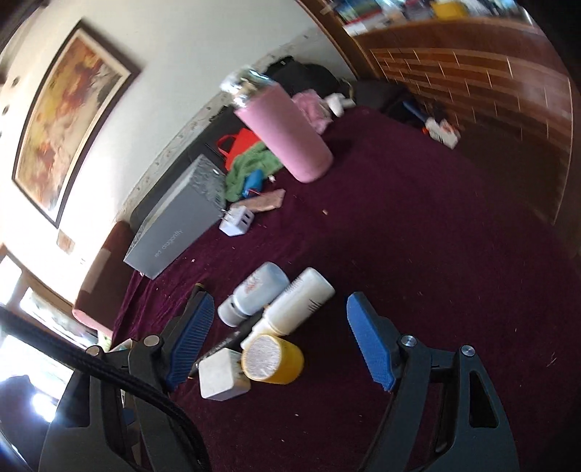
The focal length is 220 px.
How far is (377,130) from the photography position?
0.850 ft

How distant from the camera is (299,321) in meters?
0.17

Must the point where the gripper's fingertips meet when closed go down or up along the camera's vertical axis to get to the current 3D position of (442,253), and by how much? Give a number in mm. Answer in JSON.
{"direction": "up", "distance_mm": 24}

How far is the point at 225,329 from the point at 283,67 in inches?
56.70

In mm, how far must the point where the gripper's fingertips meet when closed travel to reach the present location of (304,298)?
46

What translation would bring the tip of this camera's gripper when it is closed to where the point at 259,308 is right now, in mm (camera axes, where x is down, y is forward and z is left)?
(31, 77, 20)

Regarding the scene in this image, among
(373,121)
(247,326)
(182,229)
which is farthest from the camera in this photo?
(182,229)

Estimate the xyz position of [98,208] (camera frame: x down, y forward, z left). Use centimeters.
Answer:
(-27.7, 157.0, 167.6)

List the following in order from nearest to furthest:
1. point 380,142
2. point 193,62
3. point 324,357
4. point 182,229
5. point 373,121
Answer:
1. point 324,357
2. point 380,142
3. point 373,121
4. point 182,229
5. point 193,62

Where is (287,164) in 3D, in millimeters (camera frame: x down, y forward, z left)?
(-101, 295, -12)

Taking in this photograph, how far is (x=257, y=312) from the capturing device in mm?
207

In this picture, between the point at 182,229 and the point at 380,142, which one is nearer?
the point at 380,142

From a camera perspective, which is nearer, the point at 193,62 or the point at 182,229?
the point at 182,229

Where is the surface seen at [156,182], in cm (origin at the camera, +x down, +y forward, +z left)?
(-44.7, 156.0, 97.9)

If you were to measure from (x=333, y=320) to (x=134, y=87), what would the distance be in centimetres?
181.0

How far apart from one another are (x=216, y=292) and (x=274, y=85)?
0.28m

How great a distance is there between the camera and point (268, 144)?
27.7 cm

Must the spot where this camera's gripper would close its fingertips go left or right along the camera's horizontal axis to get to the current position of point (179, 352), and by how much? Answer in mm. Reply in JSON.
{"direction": "left", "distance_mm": 39}

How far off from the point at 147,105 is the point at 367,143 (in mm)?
1635

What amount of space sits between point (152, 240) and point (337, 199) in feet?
1.25

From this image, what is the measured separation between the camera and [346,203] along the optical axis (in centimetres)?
23.6

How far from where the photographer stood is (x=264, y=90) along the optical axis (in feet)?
0.71

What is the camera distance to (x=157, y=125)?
1306 mm

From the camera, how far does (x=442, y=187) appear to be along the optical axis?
0.16 metres

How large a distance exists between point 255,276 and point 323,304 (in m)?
0.07

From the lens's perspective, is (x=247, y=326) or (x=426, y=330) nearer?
(x=426, y=330)

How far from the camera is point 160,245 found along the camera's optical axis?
0.44 m
